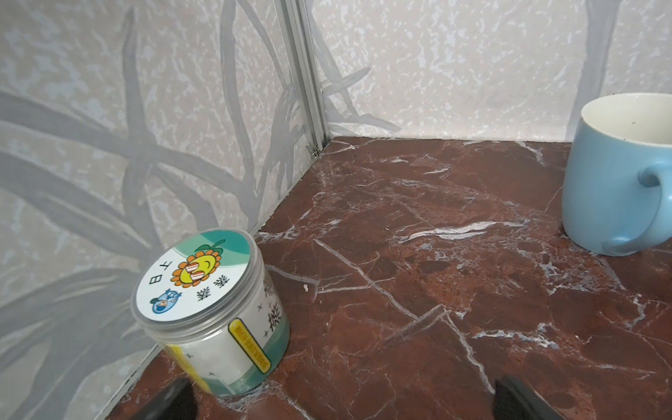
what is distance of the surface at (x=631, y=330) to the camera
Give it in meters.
0.207 m
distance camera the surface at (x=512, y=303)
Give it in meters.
0.240 m
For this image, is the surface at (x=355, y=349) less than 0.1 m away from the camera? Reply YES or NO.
NO
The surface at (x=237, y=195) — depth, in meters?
0.429 m
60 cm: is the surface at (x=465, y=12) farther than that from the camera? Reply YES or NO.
NO
